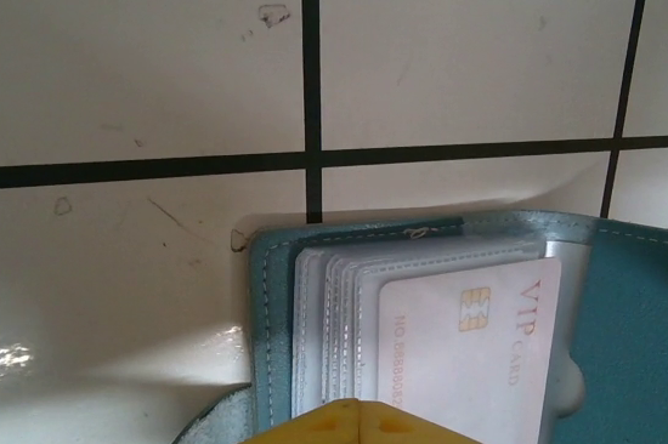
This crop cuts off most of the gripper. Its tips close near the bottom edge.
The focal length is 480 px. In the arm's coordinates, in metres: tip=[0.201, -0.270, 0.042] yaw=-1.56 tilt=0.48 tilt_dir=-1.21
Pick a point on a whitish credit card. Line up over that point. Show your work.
Whitish credit card: pixel (465, 337)
Where the gripper would land: (308, 363)
Error right in the image ≈ 0.040 m
Error up in the image ≈ 0.002 m
Image right, in the arm's axes = (cos(yaw), sin(yaw)) = (cos(-1.56), sin(-1.56)) = (0.011, -1.000)
Image up, in the arm's axes = (-sin(yaw), cos(yaw)) = (1.000, 0.011)
Move = error right * image right + error up * image up = 0.040 * (0.011, -1.000) + 0.002 * (1.000, 0.011) = (0.002, -0.040) m
New position = tip + move = (0.201, -0.270) + (0.002, -0.040) = (0.203, -0.310) m
Distance to move = sqrt(0.002^2 + (-0.040)^2) = 0.040 m
Lined up to begin with (within 0.02 m)? 0.040 >= 0.02, so no
